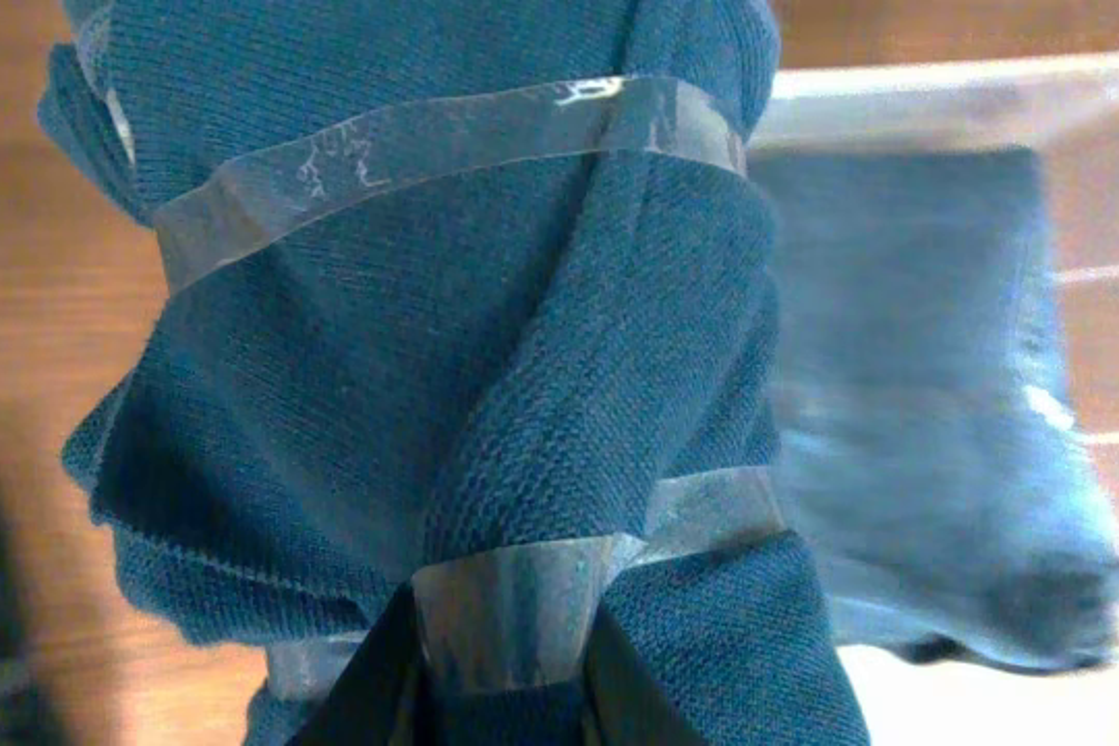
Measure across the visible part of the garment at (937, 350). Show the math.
True size ≈ 22.6 cm
Edges: (923, 156), (960, 650)
Size in the image = √((960 - 923)² + (650 - 156)²) = 495 px
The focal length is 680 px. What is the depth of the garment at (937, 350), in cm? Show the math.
Depth = focal length × true size / size in the image = 680 × 22.6 / 495 = 31.0 cm
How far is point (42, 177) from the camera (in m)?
0.35
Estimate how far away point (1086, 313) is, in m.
0.36
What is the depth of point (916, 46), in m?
0.45
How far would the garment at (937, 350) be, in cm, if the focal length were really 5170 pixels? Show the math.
Depth = focal length × true size / size in the image = 5170 × 22.6 / 495 = 236.0 cm
